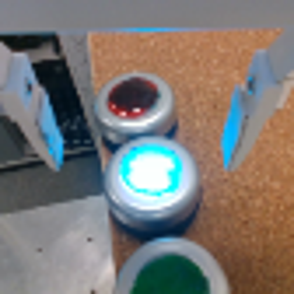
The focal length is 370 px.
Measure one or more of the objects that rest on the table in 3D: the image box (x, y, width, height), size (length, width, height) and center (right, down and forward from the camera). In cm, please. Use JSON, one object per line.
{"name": "blue lit push button", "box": [105, 136, 95, 98], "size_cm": [6.5, 6.3, 4.4], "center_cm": [0.5, 3.1, 26.6]}

